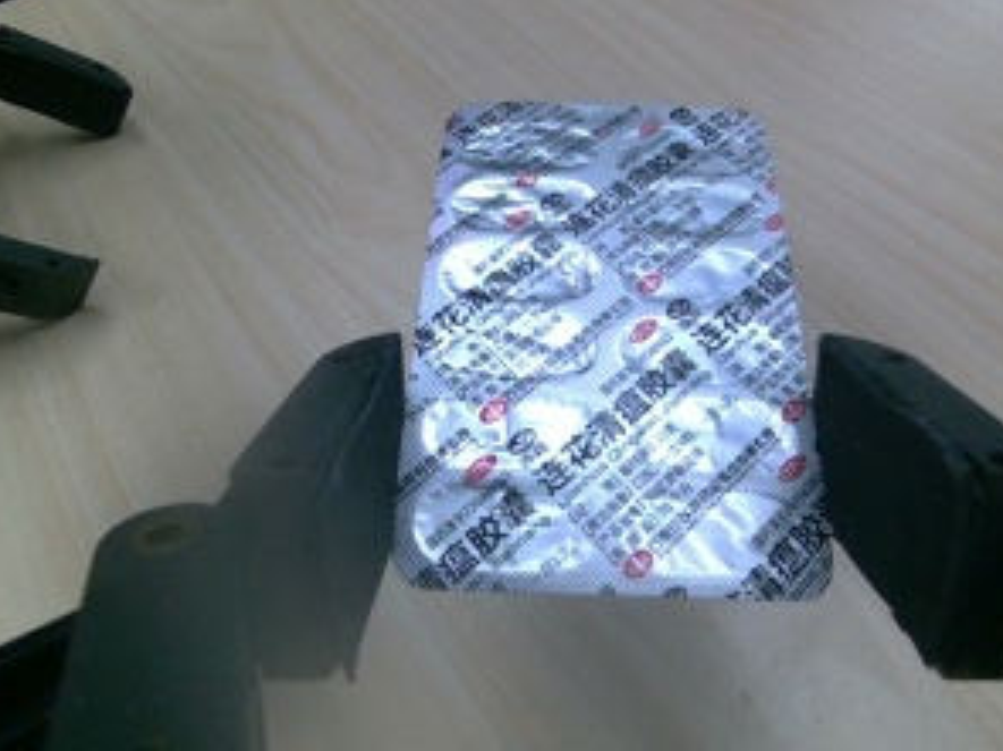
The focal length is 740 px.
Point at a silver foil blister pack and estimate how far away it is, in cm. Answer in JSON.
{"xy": [613, 477], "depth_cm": 8.6}
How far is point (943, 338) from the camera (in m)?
0.193
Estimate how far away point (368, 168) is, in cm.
24.4
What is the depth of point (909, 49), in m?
0.260
